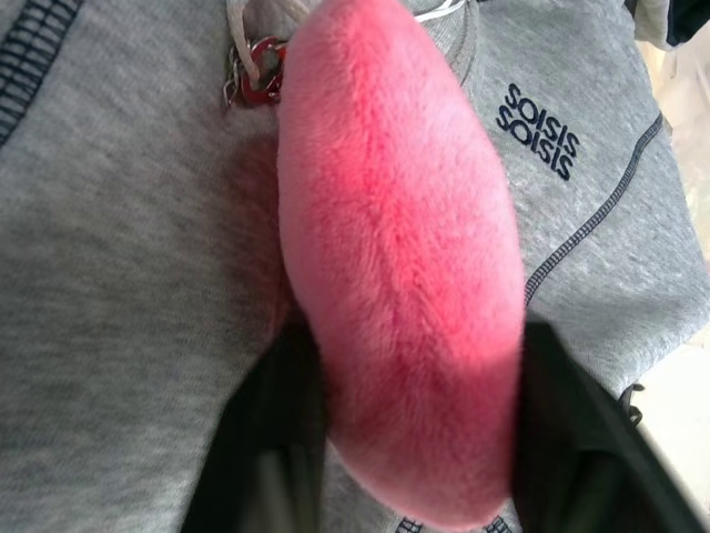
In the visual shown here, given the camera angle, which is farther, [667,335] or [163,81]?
[667,335]

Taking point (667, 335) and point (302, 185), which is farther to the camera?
point (667, 335)

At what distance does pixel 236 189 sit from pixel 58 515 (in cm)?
7.4

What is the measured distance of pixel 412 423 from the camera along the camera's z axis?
0.222ft

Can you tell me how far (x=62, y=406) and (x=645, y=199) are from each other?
23.5 cm

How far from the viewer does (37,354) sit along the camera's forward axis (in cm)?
8.0

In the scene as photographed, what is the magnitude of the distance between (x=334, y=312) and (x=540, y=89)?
0.500 feet

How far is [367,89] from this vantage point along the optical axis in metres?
0.068

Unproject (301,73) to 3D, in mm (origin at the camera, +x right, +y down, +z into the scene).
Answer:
(-8, -32, 73)

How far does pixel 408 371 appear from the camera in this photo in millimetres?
67

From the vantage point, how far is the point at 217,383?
3.79 inches

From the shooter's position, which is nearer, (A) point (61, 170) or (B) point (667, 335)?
(A) point (61, 170)

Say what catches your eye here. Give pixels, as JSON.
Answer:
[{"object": "red ring", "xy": [262, 62]}]

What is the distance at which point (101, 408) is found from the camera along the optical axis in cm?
8.4

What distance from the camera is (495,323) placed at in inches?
2.73

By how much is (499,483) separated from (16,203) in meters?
0.098

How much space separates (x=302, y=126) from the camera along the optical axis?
7.2 centimetres

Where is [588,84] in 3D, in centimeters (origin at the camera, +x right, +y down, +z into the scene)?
(10.5, -8.0, 19.1)
